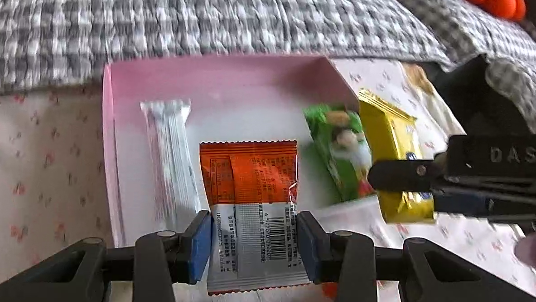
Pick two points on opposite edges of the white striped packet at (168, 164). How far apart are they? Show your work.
Physical size: about 3.1 cm
Opposite edges: (153, 167), (191, 162)
Size in pixels = sqrt((191 - 153)^2 + (167 - 162)^2) = 38 px
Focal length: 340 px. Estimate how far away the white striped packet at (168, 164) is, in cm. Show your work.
Distance from the camera = focal length * physical size / size in pixels = 340 * 3.1 / 38 = 27.7 cm
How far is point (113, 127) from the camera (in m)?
0.291
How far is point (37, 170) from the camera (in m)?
0.265
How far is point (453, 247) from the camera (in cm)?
28.8
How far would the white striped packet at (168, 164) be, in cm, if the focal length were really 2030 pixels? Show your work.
Distance from the camera = focal length * physical size / size in pixels = 2030 * 3.1 / 38 = 165.6 cm
